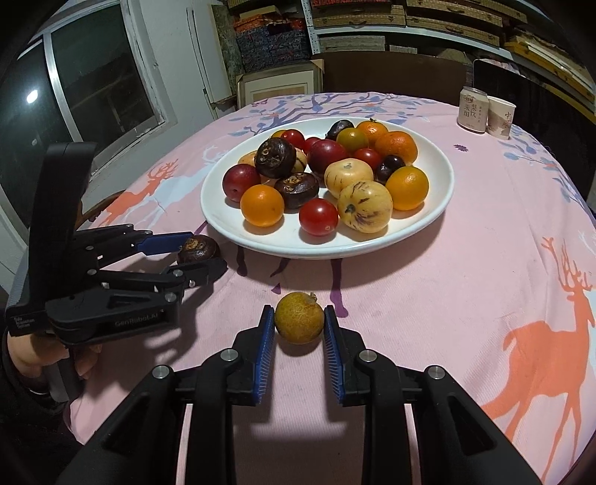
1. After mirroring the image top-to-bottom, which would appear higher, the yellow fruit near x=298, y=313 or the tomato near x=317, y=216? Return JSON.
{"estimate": "the yellow fruit"}
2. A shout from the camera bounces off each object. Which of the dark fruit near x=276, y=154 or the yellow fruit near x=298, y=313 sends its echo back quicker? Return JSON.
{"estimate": "the yellow fruit"}
